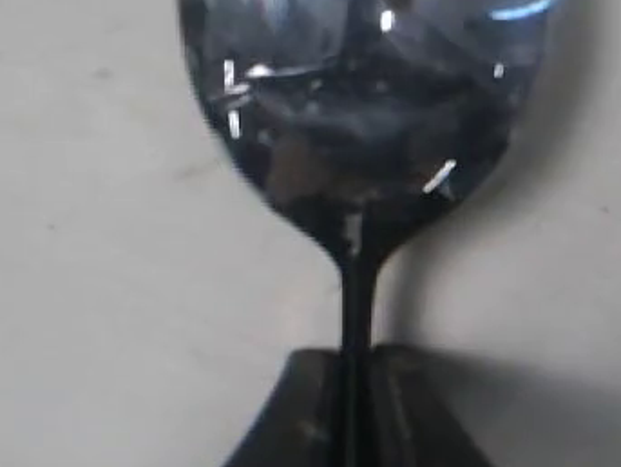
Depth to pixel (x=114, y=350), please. 11.4 centimetres.
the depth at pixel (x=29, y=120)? 9.7 centimetres.
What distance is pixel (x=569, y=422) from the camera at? 11.5 centimetres.
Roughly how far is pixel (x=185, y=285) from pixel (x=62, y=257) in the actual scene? 1.5 centimetres.
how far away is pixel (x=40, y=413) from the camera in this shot 12.0 centimetres.
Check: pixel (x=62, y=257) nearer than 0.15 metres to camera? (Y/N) Y.
